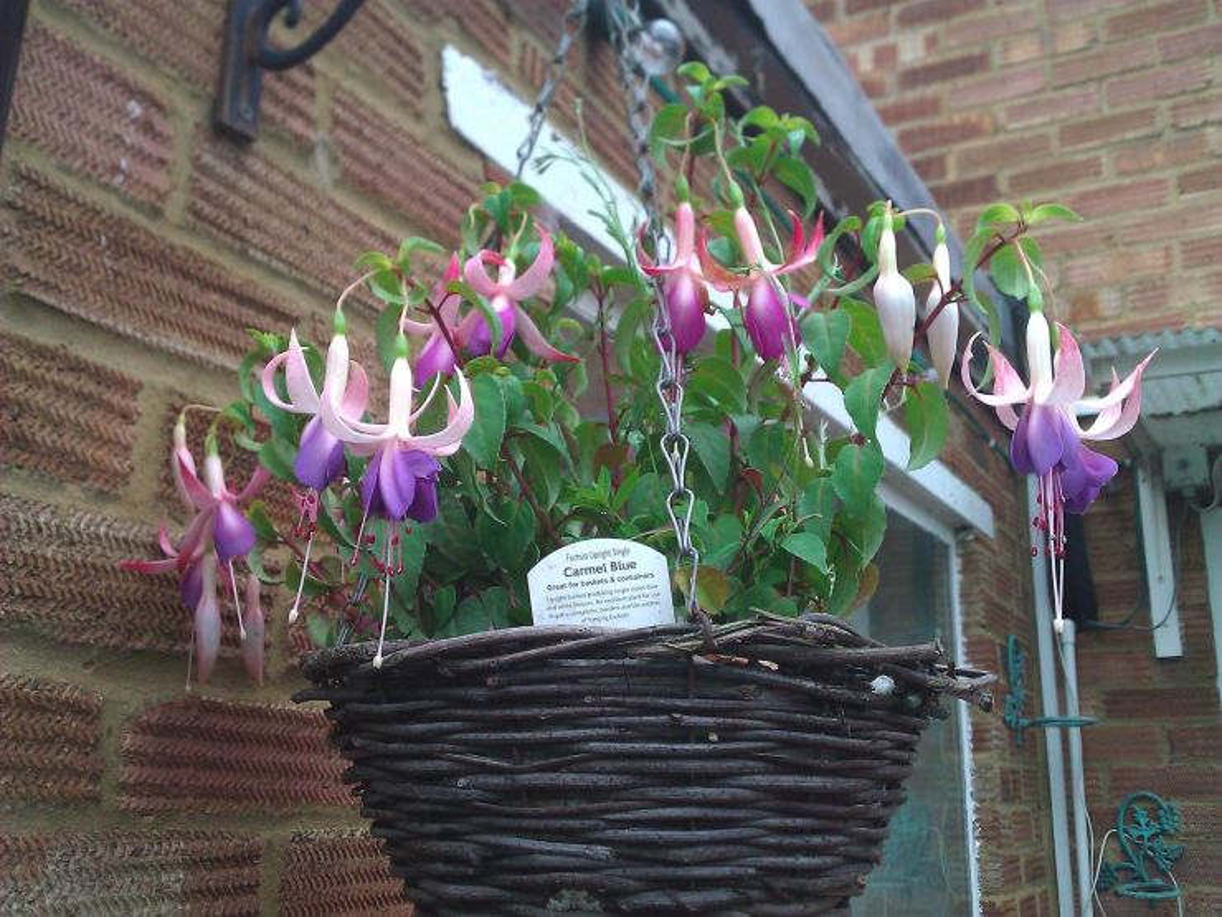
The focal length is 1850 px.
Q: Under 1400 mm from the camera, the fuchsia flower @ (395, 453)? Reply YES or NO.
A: YES
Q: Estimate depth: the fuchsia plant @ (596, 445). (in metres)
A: 0.949 m
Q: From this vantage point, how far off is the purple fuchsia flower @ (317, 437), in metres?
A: 0.798 m
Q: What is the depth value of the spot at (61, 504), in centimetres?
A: 92.0 cm
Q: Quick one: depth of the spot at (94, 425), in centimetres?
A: 94.5 cm
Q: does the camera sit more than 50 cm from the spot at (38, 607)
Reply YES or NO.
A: YES
